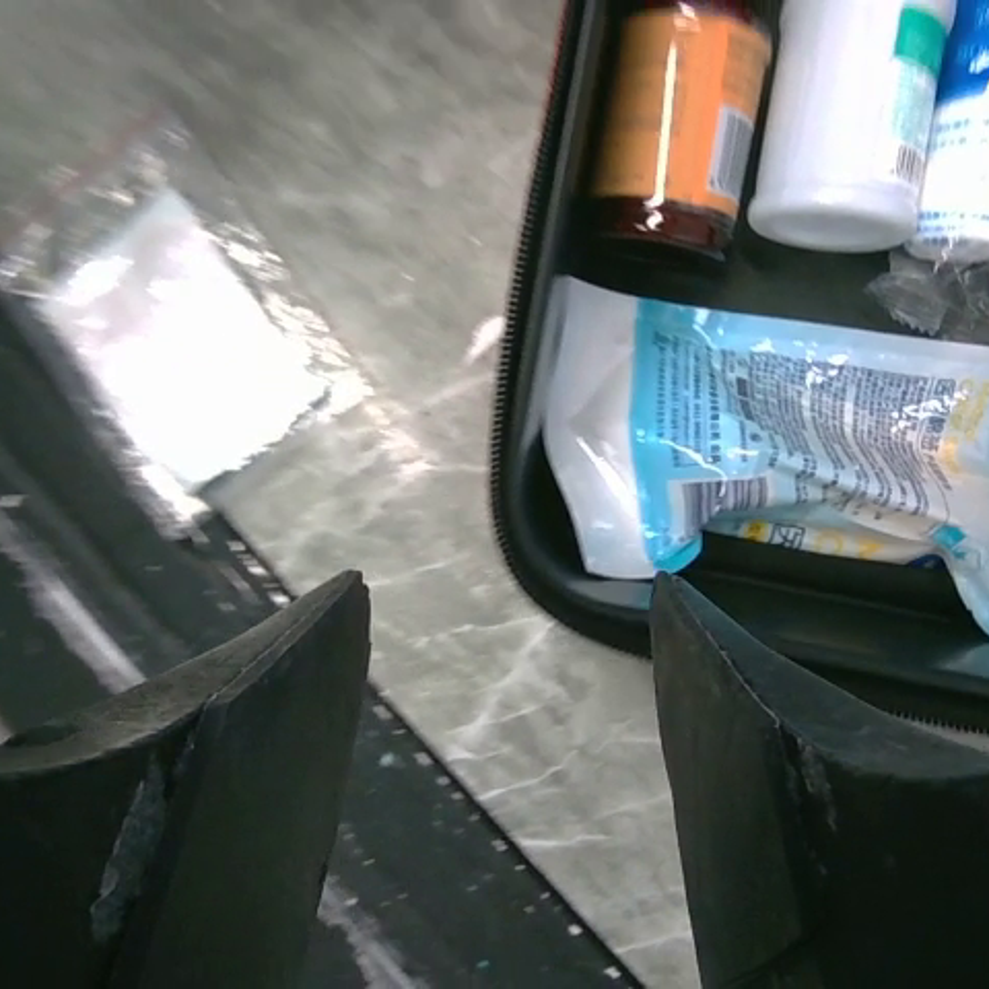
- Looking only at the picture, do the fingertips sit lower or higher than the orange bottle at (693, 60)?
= lower
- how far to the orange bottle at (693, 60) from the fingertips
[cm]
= 15.4
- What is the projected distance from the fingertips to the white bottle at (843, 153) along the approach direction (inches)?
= 5.0
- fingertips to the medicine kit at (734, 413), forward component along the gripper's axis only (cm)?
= 8.6
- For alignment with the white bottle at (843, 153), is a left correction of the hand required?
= no
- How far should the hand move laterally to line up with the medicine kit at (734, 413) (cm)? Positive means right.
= 6.1
